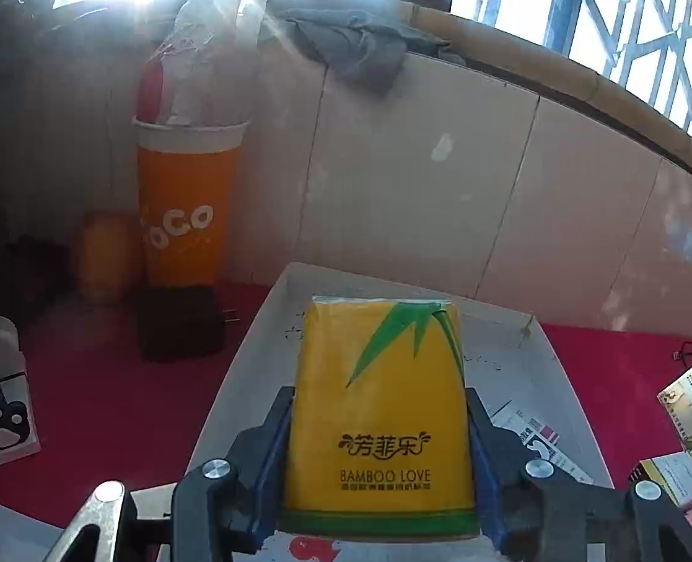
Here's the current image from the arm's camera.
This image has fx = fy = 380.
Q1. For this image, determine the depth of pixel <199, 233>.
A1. 26.7 centimetres.

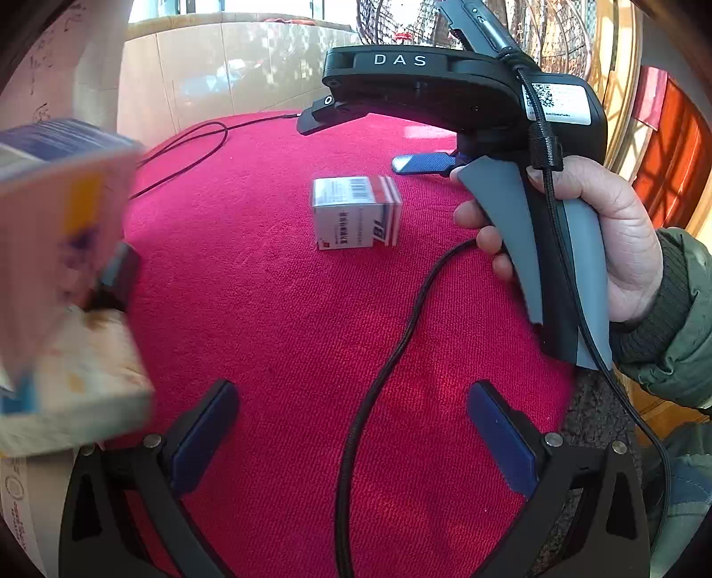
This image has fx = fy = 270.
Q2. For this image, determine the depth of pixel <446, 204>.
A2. 18.2 centimetres.

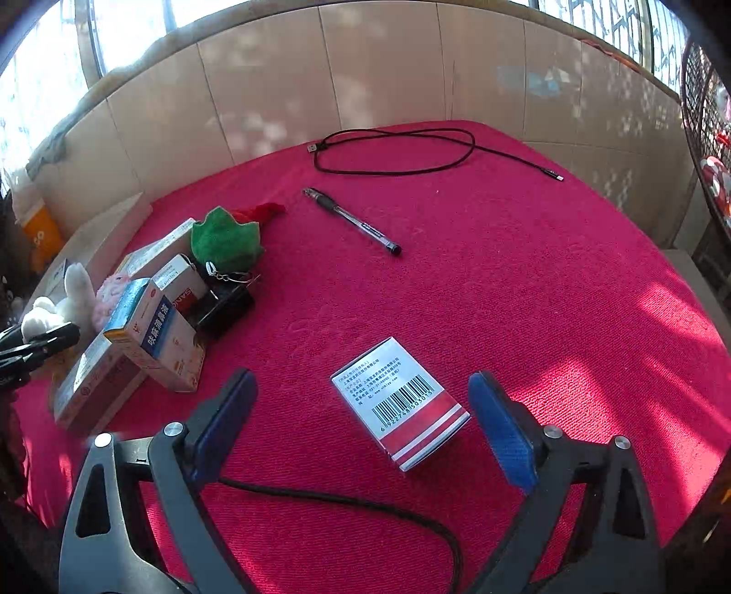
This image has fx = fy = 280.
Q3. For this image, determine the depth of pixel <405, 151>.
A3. 33.5 centimetres.

